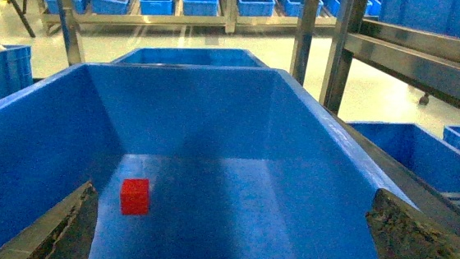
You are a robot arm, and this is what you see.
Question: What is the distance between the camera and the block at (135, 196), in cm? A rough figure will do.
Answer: 44 cm

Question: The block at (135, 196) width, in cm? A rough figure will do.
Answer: 4 cm

